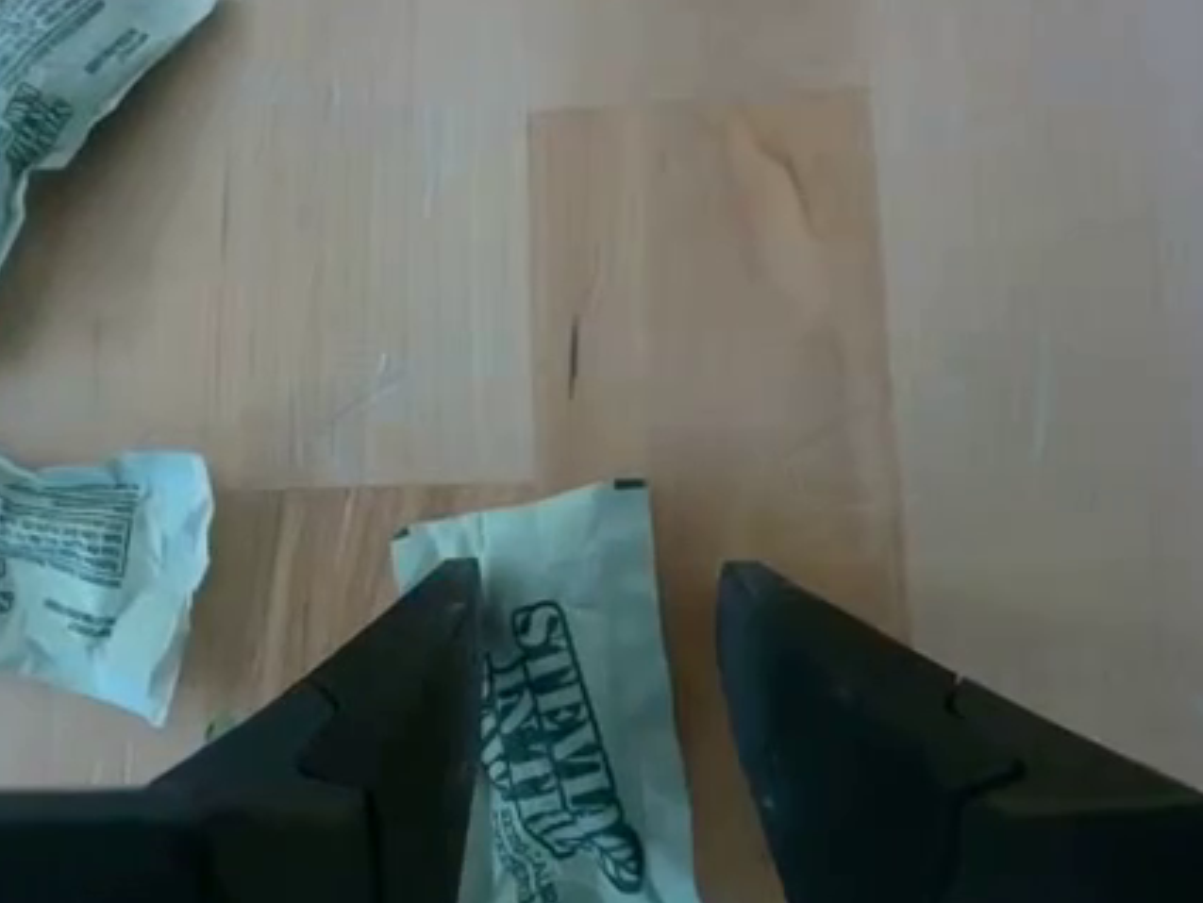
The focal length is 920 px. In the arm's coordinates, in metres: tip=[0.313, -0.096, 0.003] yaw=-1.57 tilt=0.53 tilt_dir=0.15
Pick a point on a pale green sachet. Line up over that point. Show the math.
Pale green sachet: pixel (32, 570)
Going straight down, the gripper lands at: (605, 601)
Gap right in the picture ≈ -0.072 m
Gap up in the picture ≈ 0.004 m
Picture right, in the arm's axes = (cos(yaw), sin(yaw)) = (cos(-1.57), sin(-1.57)) = (0.001, -1.000)
Picture up, in the arm's axes = (-sin(yaw), cos(yaw)) = (1.000, 0.001)
Move = gap right × picture right + gap up × picture up = -0.072 × (0.001, -1.000) + 0.004 × (1.000, 0.001) = (0.004, 0.072) m
New position = tip + move = (0.313, -0.096) + (0.004, 0.072) = (0.317, -0.024) m
Distance to move = √(0.004² + 0.072²) = 0.072 m
Lined up before moving (within 0.02 m)? 0.072 ≥ 0.02, so no
